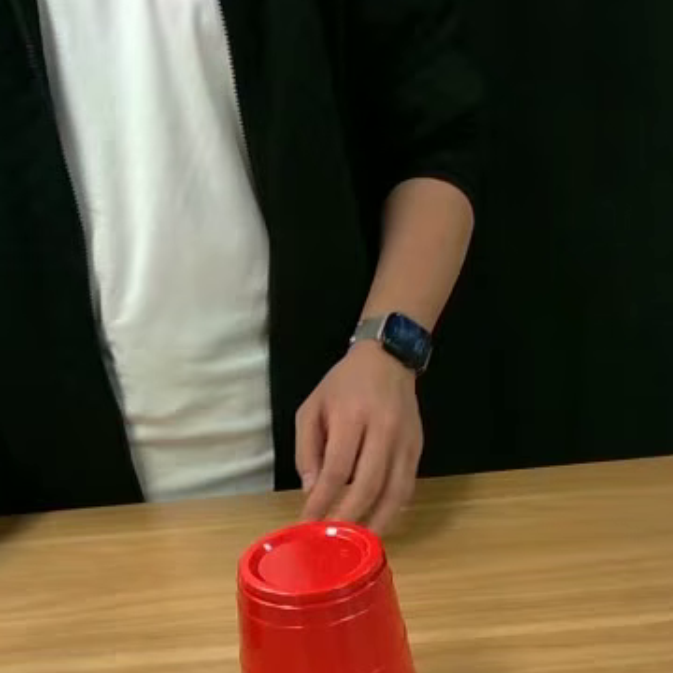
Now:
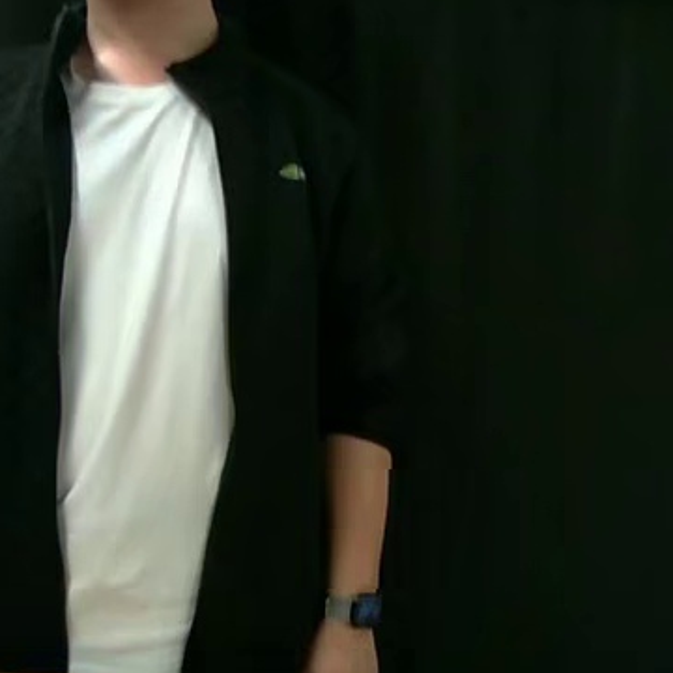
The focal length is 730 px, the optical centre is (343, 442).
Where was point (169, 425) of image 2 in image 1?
[196, 215]
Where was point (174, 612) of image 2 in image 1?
[244, 422]
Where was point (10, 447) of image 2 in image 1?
[39, 273]
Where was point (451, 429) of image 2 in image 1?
[512, 190]
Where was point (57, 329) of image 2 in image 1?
[55, 130]
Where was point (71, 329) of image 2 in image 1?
[71, 127]
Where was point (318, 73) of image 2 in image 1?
out of view
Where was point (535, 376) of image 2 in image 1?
[600, 110]
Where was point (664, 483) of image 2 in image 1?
out of view
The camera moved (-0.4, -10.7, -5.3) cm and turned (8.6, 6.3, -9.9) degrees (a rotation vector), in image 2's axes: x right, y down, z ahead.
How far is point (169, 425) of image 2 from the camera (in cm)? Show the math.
In image 1: (196, 215)
Lens distortion: small
With the camera's turn undone = (196, 215) rotated by (-8.6, -6.3, 9.9) degrees = (150, 298)
Parallax in y = 298 - 425 = -127 px
Pixels from centre = 298 - 442 = -144 px
Depth = (focal length * move down - pixels from centre * move ahead) / parallax = (730 * (-10.7) - (-144) * (-5.3)) / (-127) = (-7811 - 763.2) / (-127) = -8574.2 / (-127) = 67.5 cm
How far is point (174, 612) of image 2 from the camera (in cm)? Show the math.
In image 1: (244, 422)
Lens distortion: small
With the camera's turn undone = (244, 422) rotated by (-8.6, -6.3, 9.9) degrees = (156, 508)
Parallax in y = 508 - 612 = -104 px
Pixels from centre = 508 - 442 = 66 px
Depth = (focal length * move down - pixels from centre * move ahead) / parallax = (730 * (-10.7) - 66 * (-5.3)) / (-104) = (-7811 - (-349.8)) / (-104) = -7461.2 / (-104) = 71.7 cm
